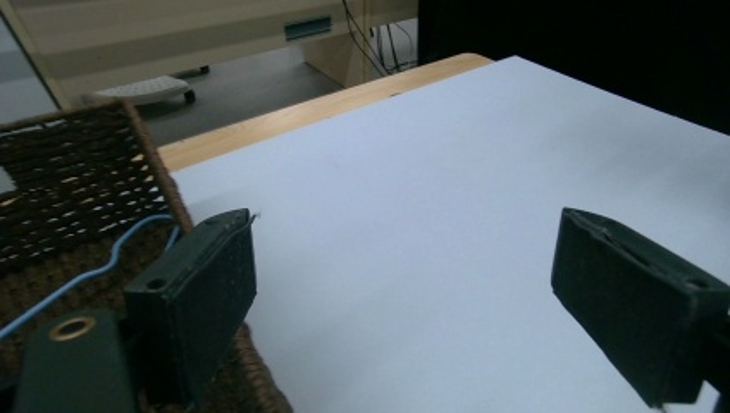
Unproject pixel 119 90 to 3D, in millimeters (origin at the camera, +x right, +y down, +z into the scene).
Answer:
(-1072, -508, 1617)

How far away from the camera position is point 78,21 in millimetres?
1078

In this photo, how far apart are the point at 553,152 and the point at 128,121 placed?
441 mm

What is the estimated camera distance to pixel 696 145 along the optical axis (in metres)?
0.461

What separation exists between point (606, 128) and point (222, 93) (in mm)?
1724

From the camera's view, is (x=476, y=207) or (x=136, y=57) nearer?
(x=476, y=207)

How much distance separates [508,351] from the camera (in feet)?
0.867

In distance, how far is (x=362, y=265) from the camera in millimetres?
320

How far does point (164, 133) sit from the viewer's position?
1.558 metres

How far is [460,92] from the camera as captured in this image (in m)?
0.564

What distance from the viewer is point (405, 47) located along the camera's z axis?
1966 mm

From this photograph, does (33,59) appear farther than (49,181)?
Yes

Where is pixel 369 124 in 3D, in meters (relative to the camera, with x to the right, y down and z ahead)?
(0.005, -0.108, 0.492)

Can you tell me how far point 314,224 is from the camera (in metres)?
0.357

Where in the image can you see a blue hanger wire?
[95,272]

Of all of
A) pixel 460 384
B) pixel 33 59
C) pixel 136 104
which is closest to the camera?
pixel 460 384

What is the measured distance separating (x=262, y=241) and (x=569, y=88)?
51.9cm

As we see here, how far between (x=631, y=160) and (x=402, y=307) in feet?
1.134

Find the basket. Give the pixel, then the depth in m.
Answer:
(78, 172), 0.299 m
